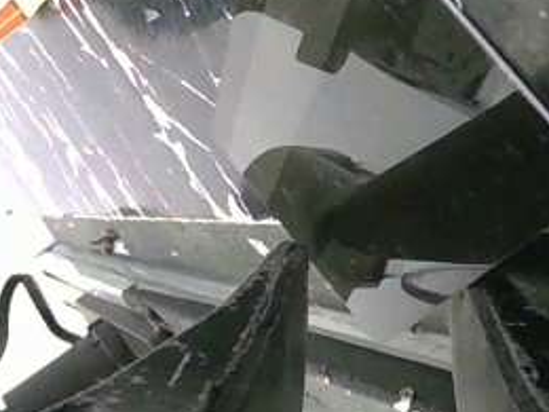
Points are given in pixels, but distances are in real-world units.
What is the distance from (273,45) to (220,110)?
0.035 m

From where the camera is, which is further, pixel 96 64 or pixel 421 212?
pixel 96 64

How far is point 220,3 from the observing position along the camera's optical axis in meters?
0.132

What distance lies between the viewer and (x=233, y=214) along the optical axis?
0.192m

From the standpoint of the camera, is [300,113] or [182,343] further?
[300,113]

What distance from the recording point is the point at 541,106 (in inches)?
3.19

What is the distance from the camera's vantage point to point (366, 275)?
14.5 centimetres

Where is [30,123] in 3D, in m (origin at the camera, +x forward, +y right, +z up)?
(0.349, -0.097, 0.034)

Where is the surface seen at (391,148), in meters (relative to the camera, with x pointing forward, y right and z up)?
(0.112, 0.016, 0.008)

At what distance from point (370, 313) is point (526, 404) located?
76 mm

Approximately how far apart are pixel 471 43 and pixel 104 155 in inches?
7.72

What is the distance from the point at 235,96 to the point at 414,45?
0.058 m

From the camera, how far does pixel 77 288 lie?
536 millimetres

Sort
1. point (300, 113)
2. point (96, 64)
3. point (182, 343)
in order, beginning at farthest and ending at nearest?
1. point (96, 64)
2. point (300, 113)
3. point (182, 343)

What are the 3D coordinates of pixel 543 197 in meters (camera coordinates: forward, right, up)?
(0.089, 0.030, 0.001)

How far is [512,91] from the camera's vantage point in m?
0.083

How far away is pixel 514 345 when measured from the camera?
0.095m

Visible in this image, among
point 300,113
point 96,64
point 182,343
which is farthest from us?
point 96,64

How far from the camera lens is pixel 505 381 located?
85 mm

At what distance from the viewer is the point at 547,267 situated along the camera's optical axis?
0.425 feet

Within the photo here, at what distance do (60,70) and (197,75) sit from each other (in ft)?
0.346

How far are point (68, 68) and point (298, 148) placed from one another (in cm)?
12.3
